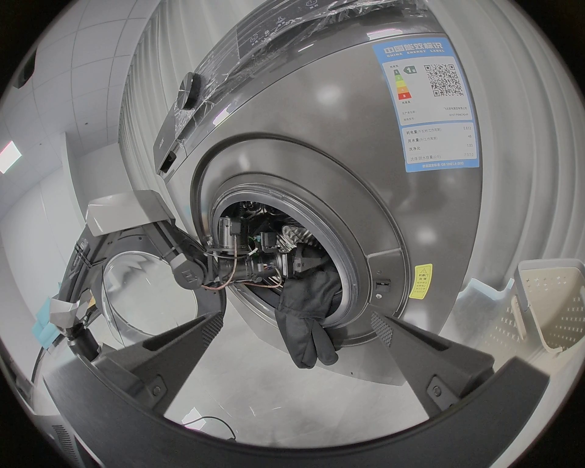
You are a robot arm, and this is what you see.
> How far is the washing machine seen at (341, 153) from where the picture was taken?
Close to 0.128 m.
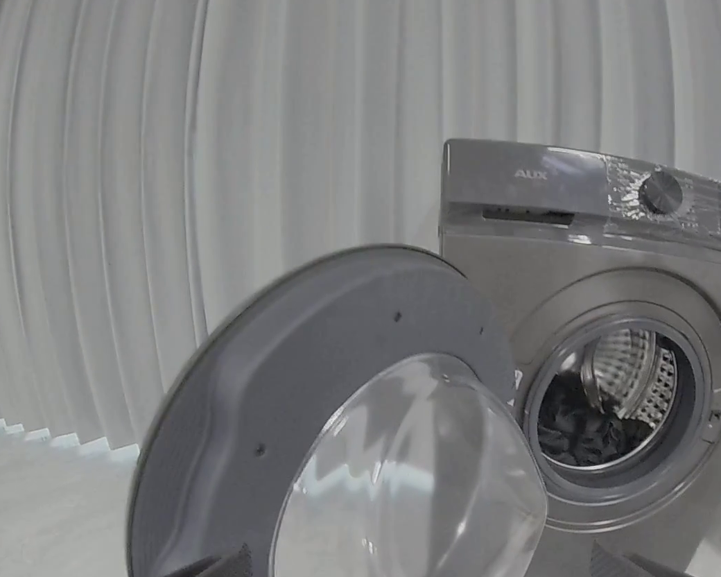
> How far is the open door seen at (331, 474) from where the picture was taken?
Close to 0.205 m.
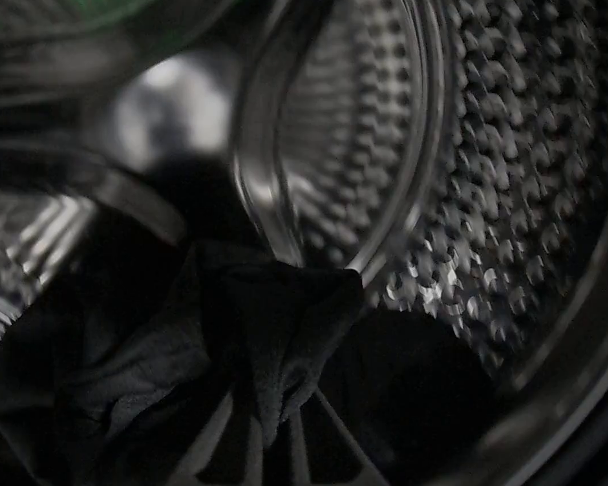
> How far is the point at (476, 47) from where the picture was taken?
Close to 0.198 m.
